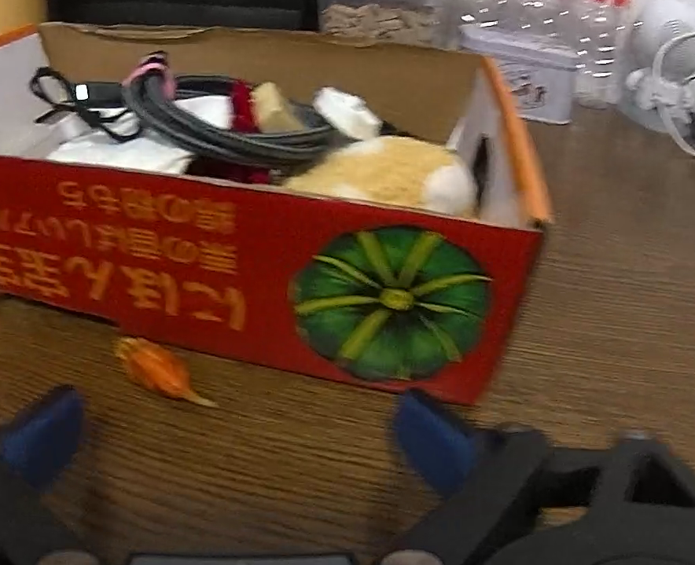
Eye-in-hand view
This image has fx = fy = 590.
**Question:** How big is the depth gap between the surface at <48, 332> and the surface at <233, 466> in millimeters?
**Answer:** 33

**Question:** How big is the depth gap between the surface at <598, 256> and the surface at <185, 210> in millimeters?
**Answer:** 128

**Question:** How big is the depth gap between the surface at <571, 298> and the surface at <246, 262> in millimeters?
**Answer:** 85

**Question:** Find the distance between the surface at <450, 260> and the camera. [millimeters]
**Answer:** 162

